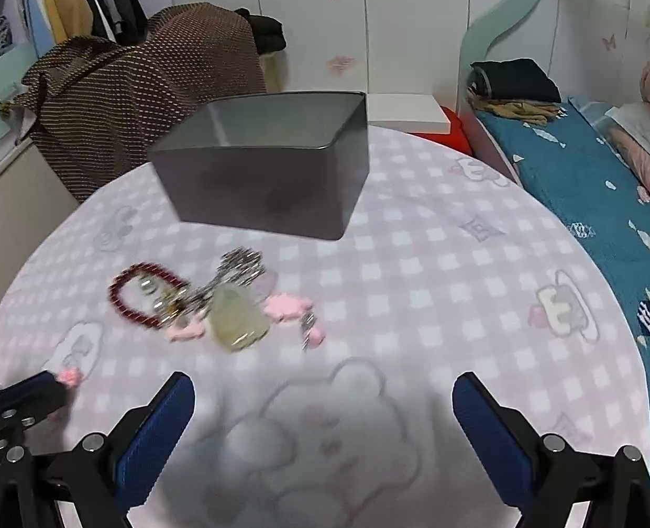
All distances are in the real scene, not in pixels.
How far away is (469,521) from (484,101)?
118.8cm

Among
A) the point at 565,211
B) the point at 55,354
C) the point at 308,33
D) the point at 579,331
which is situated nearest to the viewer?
the point at 579,331

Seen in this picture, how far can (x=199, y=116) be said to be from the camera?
0.231m

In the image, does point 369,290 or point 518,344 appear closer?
point 518,344

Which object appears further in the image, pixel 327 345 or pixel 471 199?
pixel 471 199

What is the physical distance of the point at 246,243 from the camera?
0.721 feet

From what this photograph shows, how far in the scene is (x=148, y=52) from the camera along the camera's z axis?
0.466 m

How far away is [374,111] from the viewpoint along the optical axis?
1063mm

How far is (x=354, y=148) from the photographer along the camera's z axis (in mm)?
202

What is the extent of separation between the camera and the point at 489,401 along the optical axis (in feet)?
0.267

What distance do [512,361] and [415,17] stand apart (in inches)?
50.62

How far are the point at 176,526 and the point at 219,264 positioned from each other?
163mm

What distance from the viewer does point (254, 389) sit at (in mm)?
149

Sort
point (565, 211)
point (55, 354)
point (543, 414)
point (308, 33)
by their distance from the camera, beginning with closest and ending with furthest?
point (543, 414) → point (55, 354) → point (565, 211) → point (308, 33)

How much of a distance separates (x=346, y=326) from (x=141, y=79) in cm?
62.9

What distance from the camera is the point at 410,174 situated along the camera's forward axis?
25.1 cm

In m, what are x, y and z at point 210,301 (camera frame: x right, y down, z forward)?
(-0.069, 0.022, 0.185)

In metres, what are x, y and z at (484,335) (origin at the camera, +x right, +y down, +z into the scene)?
(0.085, 0.037, 0.153)

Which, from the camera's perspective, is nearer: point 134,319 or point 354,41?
point 134,319

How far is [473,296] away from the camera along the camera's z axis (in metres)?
0.170

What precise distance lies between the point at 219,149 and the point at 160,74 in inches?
20.10

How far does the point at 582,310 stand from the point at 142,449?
22.6cm

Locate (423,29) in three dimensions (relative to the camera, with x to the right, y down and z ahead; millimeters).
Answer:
(377, -907, 960)
